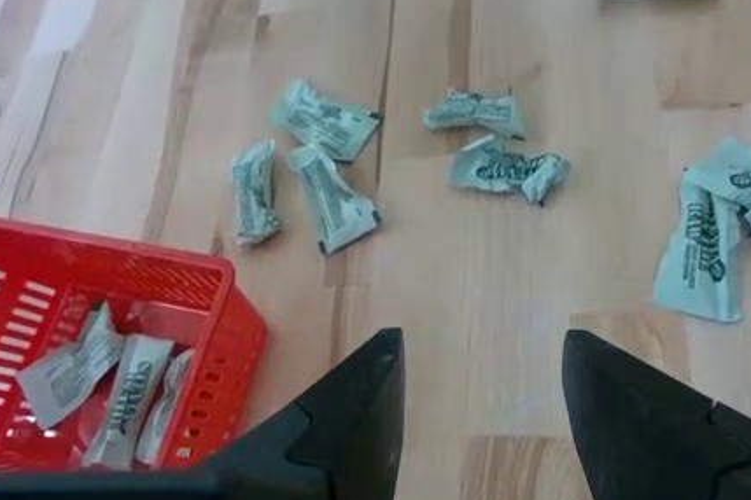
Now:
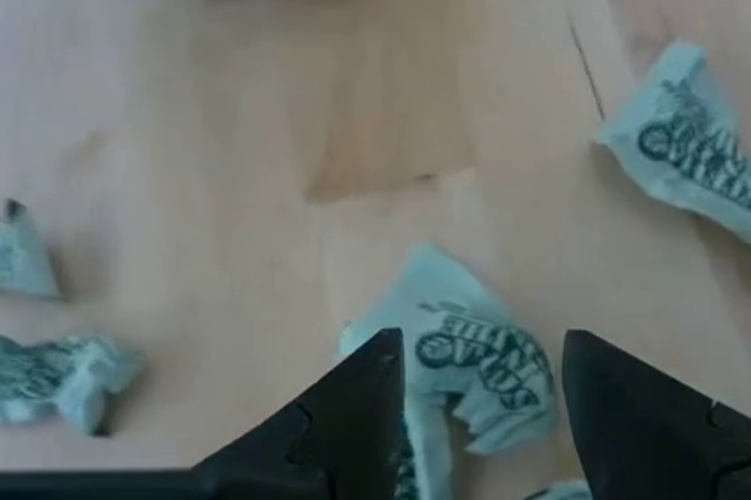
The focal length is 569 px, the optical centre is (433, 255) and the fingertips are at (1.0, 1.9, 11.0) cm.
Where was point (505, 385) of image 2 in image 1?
out of view
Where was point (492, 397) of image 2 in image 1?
out of view
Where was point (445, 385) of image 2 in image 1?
[743, 199]
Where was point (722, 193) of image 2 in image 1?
out of view
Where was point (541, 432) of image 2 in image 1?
out of view
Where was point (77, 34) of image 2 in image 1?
[531, 11]
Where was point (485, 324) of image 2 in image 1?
out of view
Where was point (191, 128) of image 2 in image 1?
[595, 65]
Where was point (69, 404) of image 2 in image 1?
[532, 184]
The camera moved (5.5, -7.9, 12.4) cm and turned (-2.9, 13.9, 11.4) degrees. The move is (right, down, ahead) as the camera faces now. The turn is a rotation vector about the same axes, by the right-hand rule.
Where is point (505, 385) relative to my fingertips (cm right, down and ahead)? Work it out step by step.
In image 1: out of view, so can't triangulate
Depth by eye ≈ 11.4 cm
Right of the camera = (x - centre x) · depth / focal length = (505 - 433) · 11.4 / 569 = 1.4 cm
Down from the camera = (y - centre y) · depth / focal length = (385 - 255) · 11.4 / 569 = 2.6 cm
From the fingertips = (right, down, depth) - fingertips = (1.4, 2.6, 11.4) - (1.0, 1.9, 11.0) = (0.4, 0.7, 0.4) cm
Between the fingers? yes
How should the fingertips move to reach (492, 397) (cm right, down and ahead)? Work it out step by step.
In image 1: out of view, so can't triangulate
Depth by eye ≈ 11.3 cm
Right of the camera = (x - centre x) · depth / focal length = (492 - 433) · 11.3 / 569 = 1.2 cm
Down from the camera = (y - centre y) · depth / focal length = (397 - 255) · 11.3 / 569 = 2.8 cm
From the fingertips = (right, down, depth) - fingertips = (1.2, 2.8, 11.3) - (1.0, 1.9, 11.0) = (0.2, 0.9, 0.3) cm
Between the fingers? maybe
